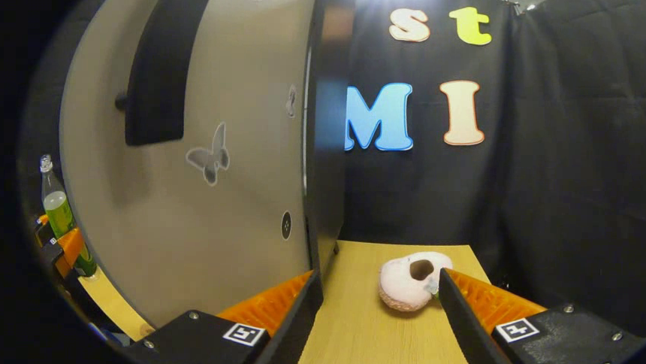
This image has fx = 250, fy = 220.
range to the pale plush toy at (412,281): 44 cm
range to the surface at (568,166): 44 cm
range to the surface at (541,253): 52 cm
